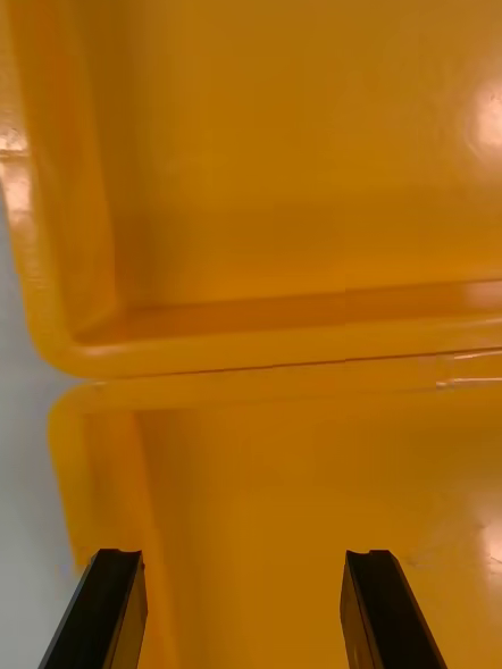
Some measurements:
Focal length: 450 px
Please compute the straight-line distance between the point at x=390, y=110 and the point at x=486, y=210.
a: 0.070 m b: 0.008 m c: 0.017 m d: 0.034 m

a

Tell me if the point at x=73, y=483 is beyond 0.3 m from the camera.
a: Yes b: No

b

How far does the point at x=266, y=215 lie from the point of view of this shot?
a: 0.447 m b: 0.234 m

b

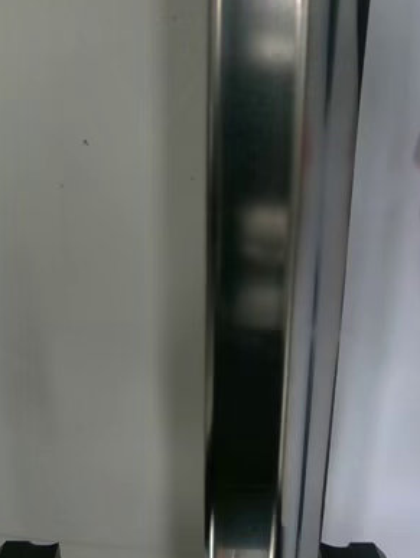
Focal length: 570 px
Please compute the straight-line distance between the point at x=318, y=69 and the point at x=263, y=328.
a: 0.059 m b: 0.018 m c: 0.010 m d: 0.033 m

d

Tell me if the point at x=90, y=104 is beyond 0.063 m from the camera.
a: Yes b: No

a

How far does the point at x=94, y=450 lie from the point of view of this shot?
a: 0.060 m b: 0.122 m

b

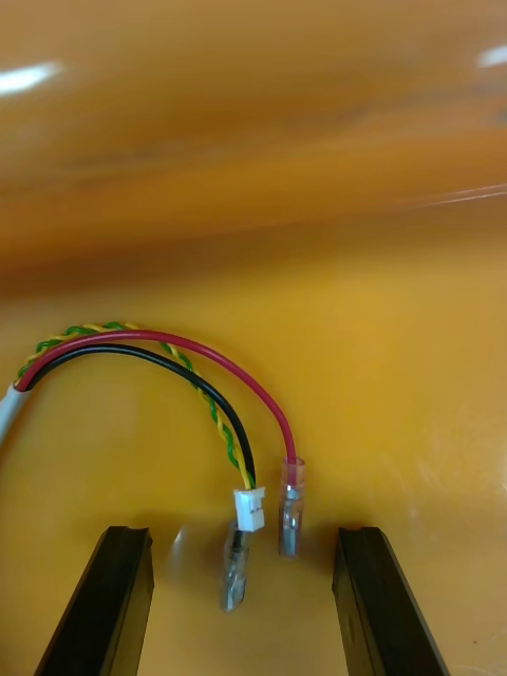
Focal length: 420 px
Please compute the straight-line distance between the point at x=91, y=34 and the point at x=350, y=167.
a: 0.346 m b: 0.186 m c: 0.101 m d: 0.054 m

d

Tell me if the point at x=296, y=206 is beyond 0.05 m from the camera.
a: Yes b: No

a

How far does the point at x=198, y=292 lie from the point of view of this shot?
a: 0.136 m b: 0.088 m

b

